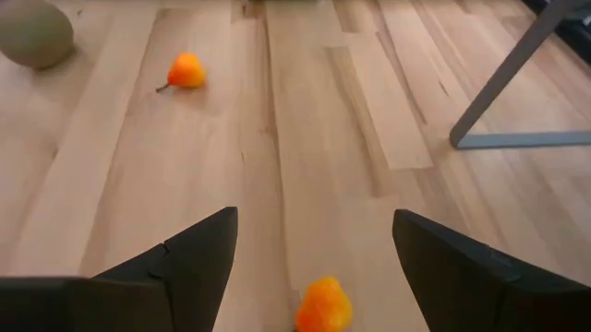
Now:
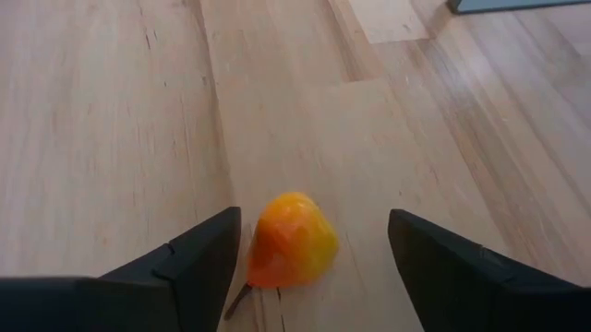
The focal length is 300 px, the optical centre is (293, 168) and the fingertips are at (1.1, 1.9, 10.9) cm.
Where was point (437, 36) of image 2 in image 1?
[439, 166]
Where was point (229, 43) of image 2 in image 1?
[294, 163]
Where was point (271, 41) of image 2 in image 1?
[322, 164]
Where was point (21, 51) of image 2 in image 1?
[169, 161]
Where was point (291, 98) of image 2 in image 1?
[332, 207]
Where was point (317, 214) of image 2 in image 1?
[343, 295]
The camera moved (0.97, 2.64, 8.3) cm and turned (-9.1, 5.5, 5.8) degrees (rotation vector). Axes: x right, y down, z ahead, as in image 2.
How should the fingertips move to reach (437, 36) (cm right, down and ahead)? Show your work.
Match in image 1: (439, 166)
Lens distortion: small
Corrected for the turn = (439, 166) rotated by (9.1, -5.5, -5.8) degrees = (404, 106)
Disparity in y = 106 - 36 = 70 px
Pixels from centre = 106 - 168 = -62 px
Depth = (focal length * move down - pixels from centre * move ahead) / disparity = (300 * 2.64 - (-62) * 8.3) / 70 = (792 - (-514.6)) / 70 = 1306.6 / 70 = 18.7 cm
Right of the camera = (x - centre x) * depth / focal length = (437 - 293) * 18.7 / 300 = 9.0 cm
Down from the camera = (y - centre y) * depth / focal length = (36 - 168) * 18.7 / 300 = -8.2 cm
Offset = (right, down, depth) - fingertips = (9.0, -8.2, 18.7) - (1.1, 1.9, 10.9) = (7.9, -10.1, 7.8) cm
Between the fingers? no
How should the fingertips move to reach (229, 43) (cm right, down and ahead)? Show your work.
Match in image 1: (294, 163)
Lens distortion: small
Corrected for the turn = (294, 163) rotated by (9.1, -5.5, -5.8) degrees = (262, 116)
Disparity in y = 116 - 43 = 73 px
Pixels from centre = 116 - 168 = -52 px
Depth = (focal length * move down - pixels from centre * move ahead) / disparity = (300 * 2.64 - (-52) * 8.3) / 73 = (792 - (-431.6)) / 73 = 1223.6 / 73 = 16.8 cm
Right of the camera = (x - centre x) * depth / focal length = (229 - 293) * 16.8 / 300 = -3.6 cm
Down from the camera = (y - centre y) * depth / focal length = (43 - 168) * 16.8 / 300 = -7.0 cm
Offset = (right, down, depth) - fingertips = (-3.6, -7.0, 16.8) - (1.1, 1.9, 10.9) = (-4.7, -8.9, 5.9) cm
Between the fingers? no
